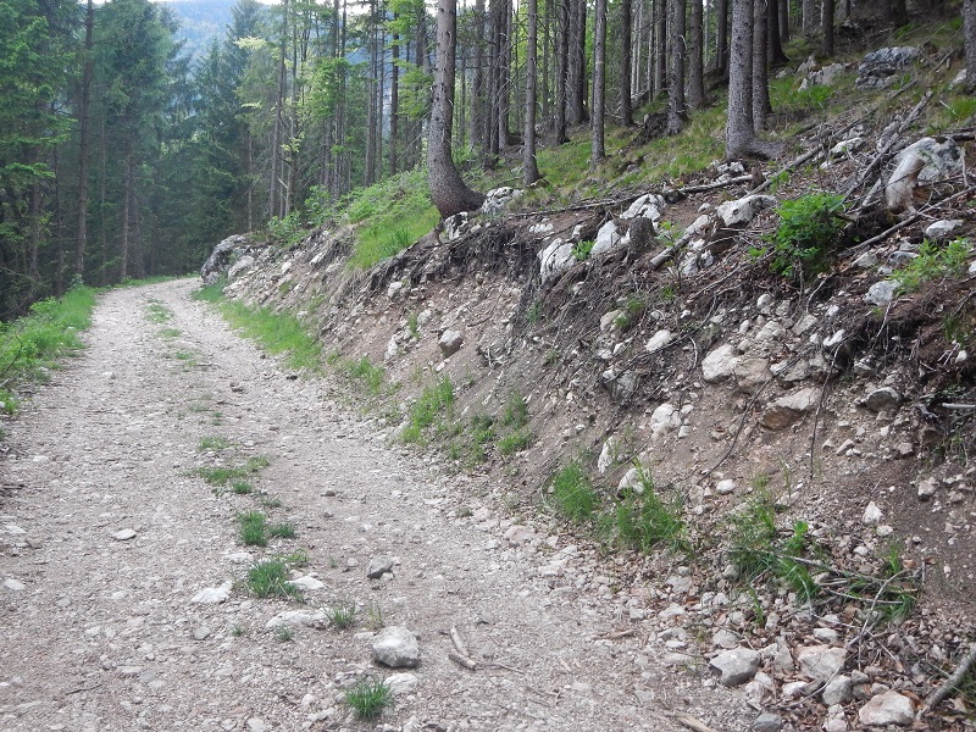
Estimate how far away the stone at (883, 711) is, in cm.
348.9
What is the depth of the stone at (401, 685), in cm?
355.0
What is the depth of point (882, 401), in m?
4.692
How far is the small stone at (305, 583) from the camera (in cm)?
452.0
